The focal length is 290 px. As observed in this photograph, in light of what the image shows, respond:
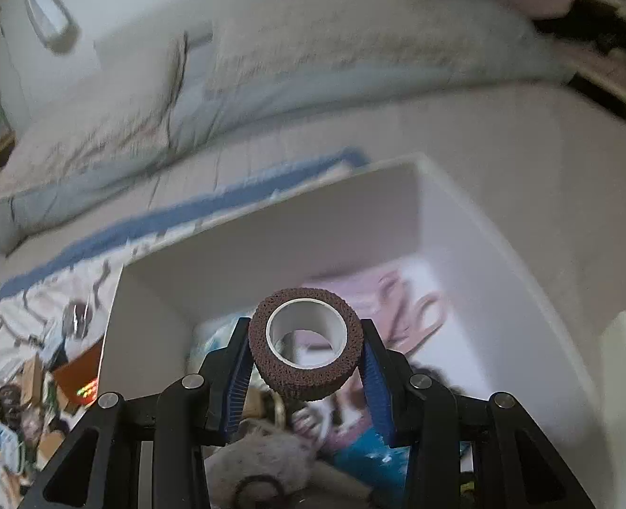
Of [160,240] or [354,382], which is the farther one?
[160,240]

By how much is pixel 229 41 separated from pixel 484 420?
2.584 ft

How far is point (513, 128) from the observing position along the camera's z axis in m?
0.42

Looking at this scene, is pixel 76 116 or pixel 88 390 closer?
pixel 88 390

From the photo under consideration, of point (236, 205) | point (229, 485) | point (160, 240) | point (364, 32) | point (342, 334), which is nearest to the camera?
point (342, 334)

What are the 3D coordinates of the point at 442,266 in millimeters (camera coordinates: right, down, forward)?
(112, 10, 234)

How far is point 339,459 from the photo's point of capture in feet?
0.54

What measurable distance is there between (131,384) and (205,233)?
0.431 feet

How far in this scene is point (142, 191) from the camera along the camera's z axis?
559 millimetres

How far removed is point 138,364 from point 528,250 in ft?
1.33

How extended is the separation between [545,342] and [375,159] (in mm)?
378

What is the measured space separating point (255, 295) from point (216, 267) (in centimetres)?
5.4

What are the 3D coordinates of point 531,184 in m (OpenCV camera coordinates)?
(0.320, -0.101, 0.330)

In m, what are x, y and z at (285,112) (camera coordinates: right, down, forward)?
(-0.057, -0.308, 0.577)

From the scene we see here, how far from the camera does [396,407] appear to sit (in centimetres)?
6.9

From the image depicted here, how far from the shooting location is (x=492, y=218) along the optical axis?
311 millimetres

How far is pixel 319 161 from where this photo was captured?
17.39 inches

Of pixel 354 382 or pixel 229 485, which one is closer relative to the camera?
pixel 229 485

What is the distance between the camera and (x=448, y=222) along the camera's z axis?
0.641 ft

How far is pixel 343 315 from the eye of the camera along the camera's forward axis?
108mm

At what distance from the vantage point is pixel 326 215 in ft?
0.75

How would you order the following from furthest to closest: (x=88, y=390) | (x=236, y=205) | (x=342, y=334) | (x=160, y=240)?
(x=236, y=205) > (x=160, y=240) > (x=88, y=390) > (x=342, y=334)

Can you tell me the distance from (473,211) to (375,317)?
0.13 meters
